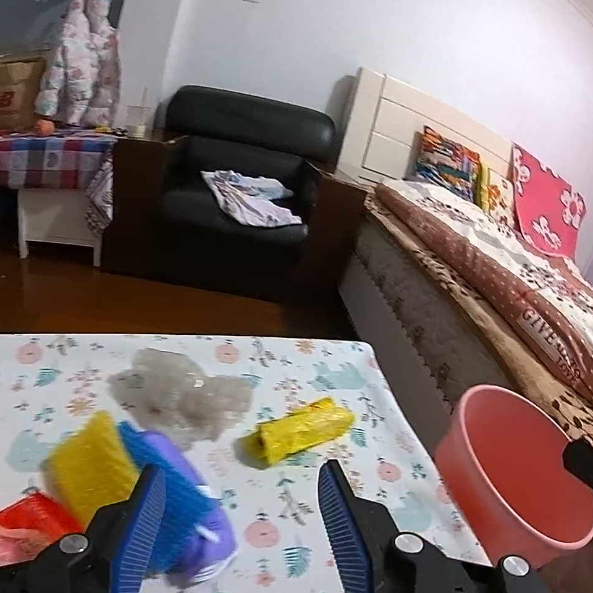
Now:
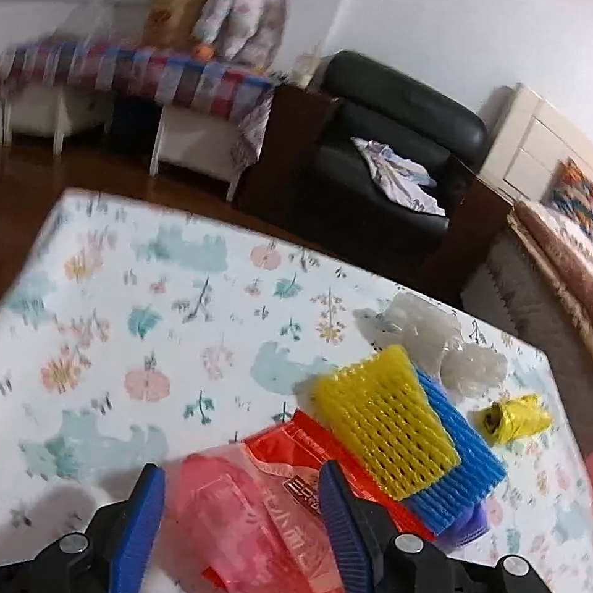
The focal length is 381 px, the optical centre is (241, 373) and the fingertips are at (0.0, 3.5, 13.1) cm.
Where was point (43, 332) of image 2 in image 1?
out of view
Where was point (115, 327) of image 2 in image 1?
out of view
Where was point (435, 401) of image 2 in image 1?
[139, 454]
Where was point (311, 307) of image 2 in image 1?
[66, 387]
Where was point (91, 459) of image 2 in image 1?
out of view
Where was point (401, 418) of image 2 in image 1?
[100, 476]
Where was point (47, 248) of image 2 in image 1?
out of view
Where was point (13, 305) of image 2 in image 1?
out of view
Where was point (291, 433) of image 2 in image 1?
[26, 504]
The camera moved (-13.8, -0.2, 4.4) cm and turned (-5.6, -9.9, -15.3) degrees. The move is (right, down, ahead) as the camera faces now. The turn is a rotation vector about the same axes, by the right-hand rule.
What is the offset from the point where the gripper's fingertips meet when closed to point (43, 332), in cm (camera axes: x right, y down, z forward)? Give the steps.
In image 1: out of view, so can't triangulate
Estimated depth ≈ 18.4 cm
Right of the camera ≈ -10.6 cm
Down from the camera ≈ -2.2 cm
Offset = (right, down, depth) − fingertips = (-10.6, -2.2, 18.4) − (0.0, 3.5, 13.1) = (-10.6, -5.7, 5.3) cm
Between the fingers? no
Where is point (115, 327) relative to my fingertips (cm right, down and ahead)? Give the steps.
In image 1: out of view, so can't triangulate
Estimated depth ≈ 20.5 cm
Right of the camera ≈ -7.0 cm
Down from the camera ≈ -2.6 cm
Offset = (right, down, depth) − fingertips = (-7.0, -2.6, 20.5) − (0.0, 3.5, 13.1) = (-7.0, -6.1, 7.4) cm
Between the fingers? no
